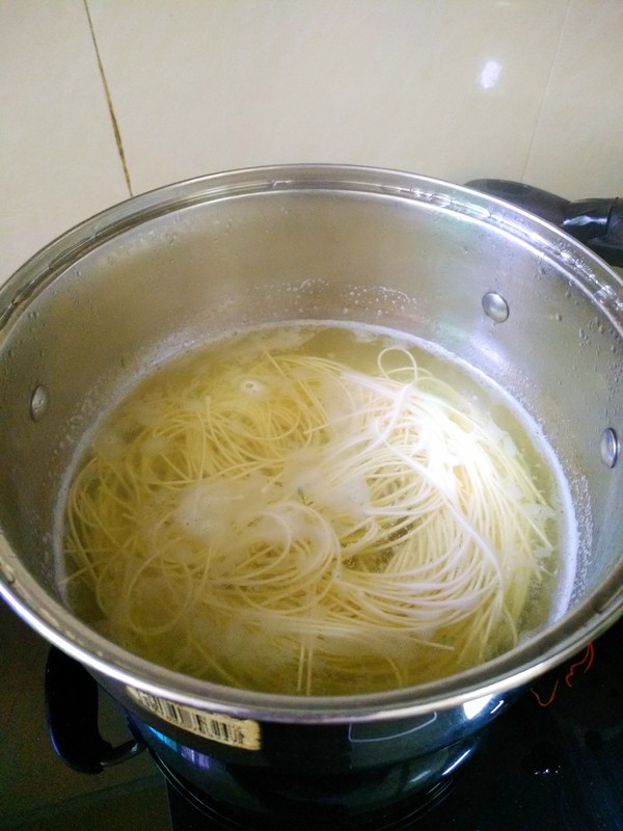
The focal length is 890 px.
Q: Less than 90 cm between the lens and pixel (58, 266)?
A: Yes
Q: Less than 20 cm between the lens and the pot handle at (79, 718)?
A: No
Q: Less than 90 cm between the lens and the red marking on stove at (568, 675)?
A: Yes
Q: Less than 60 cm between the lens and the sticker on pot at (201, 721)?
A: Yes
Q: Less than 100 cm between the lens and pixel (132, 43)?
A: Yes
Q: Less than 90 cm between the lens and pixel (216, 671)?
A: Yes
Q: Guess how far pixel (309, 261) is from the lens. Round it. Tell me briefly.
A: I'd say 48 cm.
